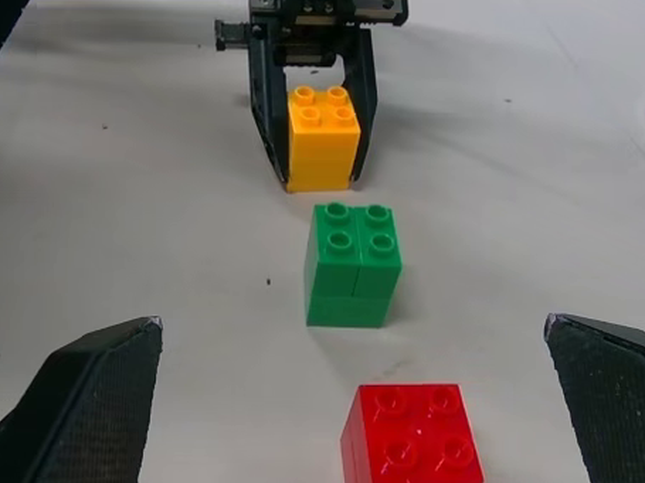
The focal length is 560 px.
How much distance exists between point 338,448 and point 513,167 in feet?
0.63

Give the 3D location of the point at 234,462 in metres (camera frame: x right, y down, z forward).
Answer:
(-0.028, 0.070, 0.173)

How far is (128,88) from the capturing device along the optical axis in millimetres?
312

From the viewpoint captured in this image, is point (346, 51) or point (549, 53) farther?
point (549, 53)

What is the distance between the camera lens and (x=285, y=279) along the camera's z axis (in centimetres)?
23.2

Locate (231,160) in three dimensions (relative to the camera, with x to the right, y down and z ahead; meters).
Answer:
(-0.045, -0.040, 0.280)

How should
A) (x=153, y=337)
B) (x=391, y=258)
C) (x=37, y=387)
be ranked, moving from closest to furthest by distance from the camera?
(x=37, y=387)
(x=153, y=337)
(x=391, y=258)

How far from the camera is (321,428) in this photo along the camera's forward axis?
0.19m

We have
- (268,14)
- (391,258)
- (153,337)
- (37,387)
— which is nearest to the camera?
(37,387)

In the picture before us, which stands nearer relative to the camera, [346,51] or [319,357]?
[319,357]

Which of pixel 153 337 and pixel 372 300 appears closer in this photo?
pixel 153 337

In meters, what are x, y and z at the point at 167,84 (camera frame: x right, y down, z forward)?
(-0.087, -0.089, 0.319)

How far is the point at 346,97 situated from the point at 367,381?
0.14 m

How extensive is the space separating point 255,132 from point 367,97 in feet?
0.20

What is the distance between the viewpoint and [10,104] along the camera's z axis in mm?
292

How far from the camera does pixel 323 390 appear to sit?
19.8 centimetres

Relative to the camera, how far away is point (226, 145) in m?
0.29

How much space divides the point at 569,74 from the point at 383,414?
0.33 meters

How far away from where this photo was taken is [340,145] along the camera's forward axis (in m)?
0.26

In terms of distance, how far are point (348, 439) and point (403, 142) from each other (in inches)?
7.18

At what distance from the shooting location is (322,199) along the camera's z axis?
0.27 m

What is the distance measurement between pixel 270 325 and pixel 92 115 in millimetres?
159

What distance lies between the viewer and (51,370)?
0.232 feet
